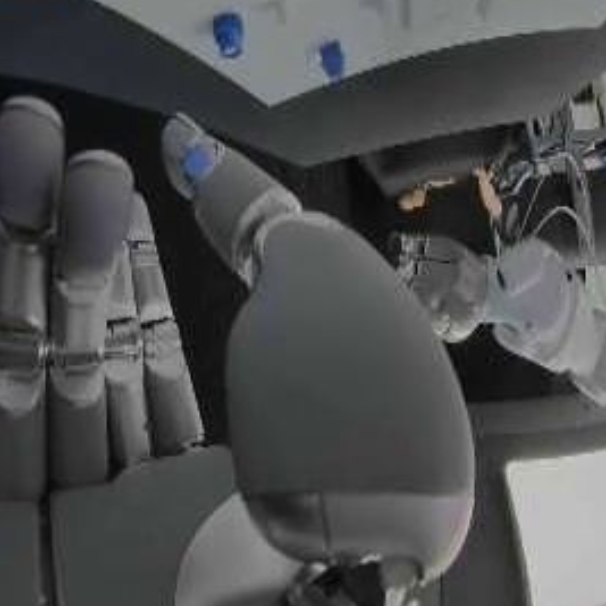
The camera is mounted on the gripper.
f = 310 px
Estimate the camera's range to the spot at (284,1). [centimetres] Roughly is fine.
17 centimetres.
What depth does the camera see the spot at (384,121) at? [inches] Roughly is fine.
20 inches.
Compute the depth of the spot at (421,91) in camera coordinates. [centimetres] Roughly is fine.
39 centimetres.
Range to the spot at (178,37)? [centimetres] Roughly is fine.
17 centimetres.
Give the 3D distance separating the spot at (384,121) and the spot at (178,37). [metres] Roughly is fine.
0.42 metres.
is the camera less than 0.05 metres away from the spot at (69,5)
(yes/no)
No.
